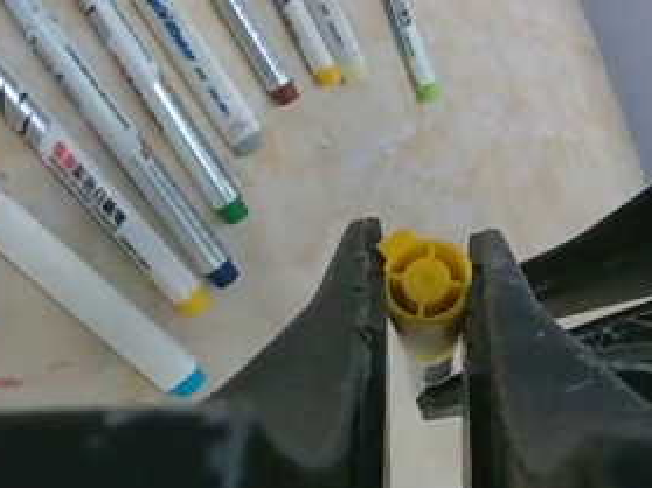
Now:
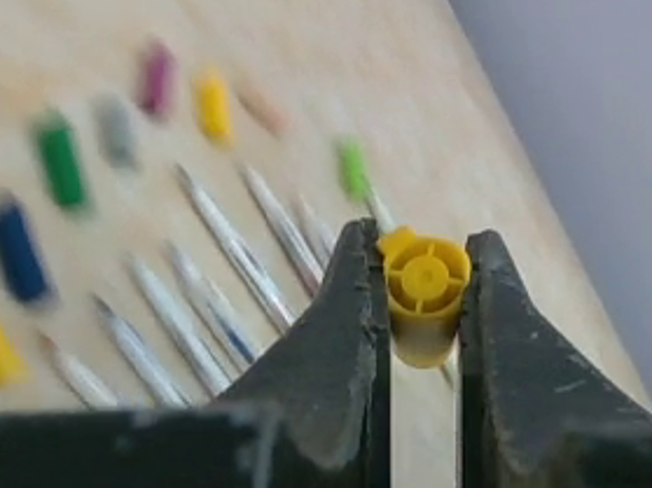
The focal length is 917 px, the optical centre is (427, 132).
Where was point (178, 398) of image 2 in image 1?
[67, 53]
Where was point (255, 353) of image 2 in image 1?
[176, 18]
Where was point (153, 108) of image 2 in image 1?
out of view
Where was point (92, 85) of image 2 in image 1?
out of view
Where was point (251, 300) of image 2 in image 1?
out of view
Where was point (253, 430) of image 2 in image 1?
on the gripper
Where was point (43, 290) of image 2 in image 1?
out of view
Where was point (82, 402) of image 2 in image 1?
out of view
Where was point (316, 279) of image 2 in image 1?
out of view
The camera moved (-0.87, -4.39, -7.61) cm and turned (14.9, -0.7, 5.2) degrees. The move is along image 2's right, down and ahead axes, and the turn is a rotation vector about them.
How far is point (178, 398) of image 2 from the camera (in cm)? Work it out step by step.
Match in image 1: (67, 53)
Lens distortion: small
Corrected for the turn = (67, 53) rotated by (-14.9, 0.7, -5.2) degrees = (79, 326)
Shift in x = 79 - 178 = -99 px
Pixels from centre = 79 - 427 = -348 px
Depth = (focal length × move right - pixels from centre × move ahead) / shift = (917 × (-0.87) - (-348) × (-7.61)) / (-99) = (-797.79 - 2648.28) / (-99) = -3446.07 / (-99) = 34.8 cm
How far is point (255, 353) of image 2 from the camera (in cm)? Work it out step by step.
Match in image 1: (176, 18)
Lens distortion: small
Corrected for the turn = (176, 18) rotated by (-14.9, 0.7, -5.2) degrees = (188, 280)
Shift in y = 280 - 353 = -73 px
Pixels from centre = 280 - 132 = 148 px
Depth = (focal length × move down - pixels from centre × move ahead) / shift = (917 × (-4.39) - 148 × (-7.61)) / (-73) = (-4025.63 - (-1126.28)) / (-73) = -2899.35 / (-73) = 39.7 cm
